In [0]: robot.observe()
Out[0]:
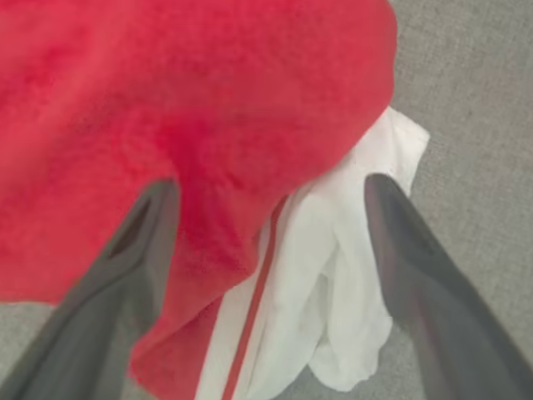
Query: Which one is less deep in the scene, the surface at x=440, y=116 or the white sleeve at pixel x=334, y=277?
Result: white sleeve at pixel x=334, y=277
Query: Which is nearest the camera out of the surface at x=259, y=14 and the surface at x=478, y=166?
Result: surface at x=259, y=14
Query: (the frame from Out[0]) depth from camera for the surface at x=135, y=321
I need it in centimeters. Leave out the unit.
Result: 8.4
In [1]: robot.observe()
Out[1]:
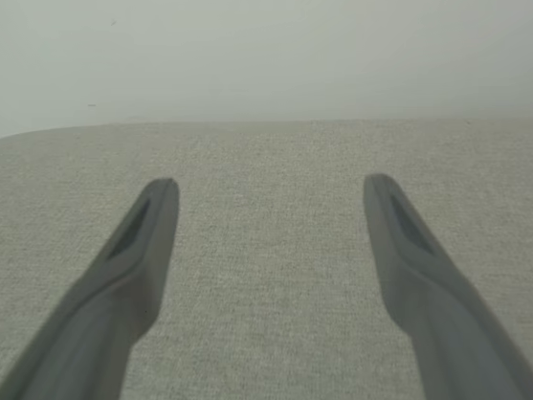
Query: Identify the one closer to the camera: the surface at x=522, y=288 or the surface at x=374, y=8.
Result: surface at x=522, y=288
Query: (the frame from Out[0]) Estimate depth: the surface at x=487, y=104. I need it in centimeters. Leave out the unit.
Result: 20.5
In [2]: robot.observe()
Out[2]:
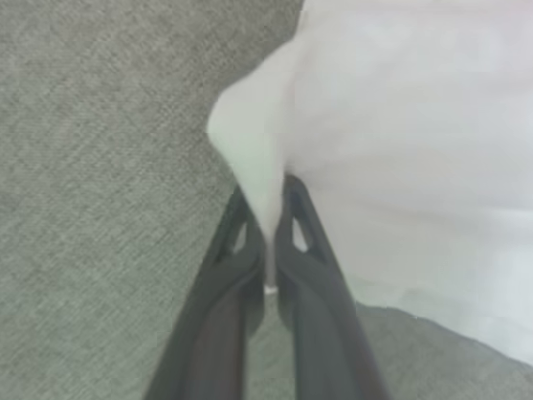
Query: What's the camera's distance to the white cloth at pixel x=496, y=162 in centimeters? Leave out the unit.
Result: 11.1
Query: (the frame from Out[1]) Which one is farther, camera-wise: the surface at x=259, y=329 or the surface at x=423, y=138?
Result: surface at x=423, y=138
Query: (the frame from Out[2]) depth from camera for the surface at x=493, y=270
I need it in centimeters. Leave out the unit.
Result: 11.9
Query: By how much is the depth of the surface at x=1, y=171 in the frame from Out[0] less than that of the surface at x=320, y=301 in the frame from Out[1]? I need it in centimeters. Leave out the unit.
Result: 7.6
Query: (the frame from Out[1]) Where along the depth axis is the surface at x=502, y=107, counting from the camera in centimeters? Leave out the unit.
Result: 53.7
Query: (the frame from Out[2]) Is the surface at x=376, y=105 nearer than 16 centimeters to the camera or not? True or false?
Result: True
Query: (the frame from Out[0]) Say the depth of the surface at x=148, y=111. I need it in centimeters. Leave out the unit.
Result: 13.9
